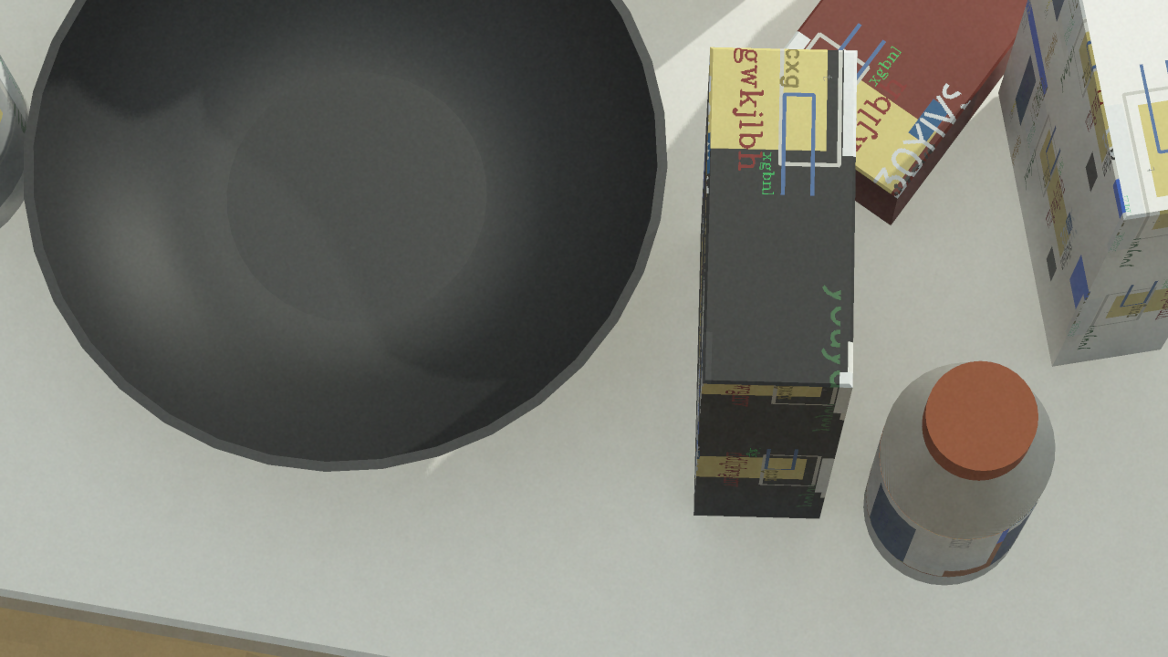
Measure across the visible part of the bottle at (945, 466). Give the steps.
Physical size ~ 4.6 cm
Edge pixels: (881, 438), (1034, 506)
Size in pixels = sqrt((1034 - 881)**2 + (506 - 438)**2) = 167 px
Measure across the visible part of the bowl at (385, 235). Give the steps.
Physical size ~ 18.5 cm
Edge pixels: (31, 235), (655, 235)
Size in pixels = 655 - 31 = 624 px
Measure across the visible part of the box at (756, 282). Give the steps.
Physical size ~ 3.9 cm
Edge pixels: (699, 281), (853, 285)
Size in pixels = sqrt((853 - 699)**2 + (285 - 281)**2) = 154 px
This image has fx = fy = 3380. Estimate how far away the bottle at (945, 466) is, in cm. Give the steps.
Depth = focal length * physical size / size in pixels = 3380 * 4.6 / 167 = 93.1 cm
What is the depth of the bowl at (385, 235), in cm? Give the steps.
Depth = focal length * physical size / size in pixels = 3380 * 18.5 / 624 = 100.2 cm
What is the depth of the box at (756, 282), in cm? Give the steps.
Depth = focal length * physical size / size in pixels = 3380 * 3.9 / 154 = 85.6 cm
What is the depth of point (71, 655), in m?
1.680
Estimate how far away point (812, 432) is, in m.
0.906
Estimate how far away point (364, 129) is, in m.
1.051
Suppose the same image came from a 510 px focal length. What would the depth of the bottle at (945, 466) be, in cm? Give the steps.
Depth = focal length * physical size / size in pixels = 510 * 4.6 / 167 = 14.0 cm
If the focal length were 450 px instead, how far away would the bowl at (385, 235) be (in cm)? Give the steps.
Depth = focal length * physical size / size in pixels = 450 * 18.5 / 624 = 13.3 cm
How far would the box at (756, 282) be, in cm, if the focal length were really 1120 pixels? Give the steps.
Depth = focal length * physical size / size in pixels = 1120 * 3.9 / 154 = 28.4 cm
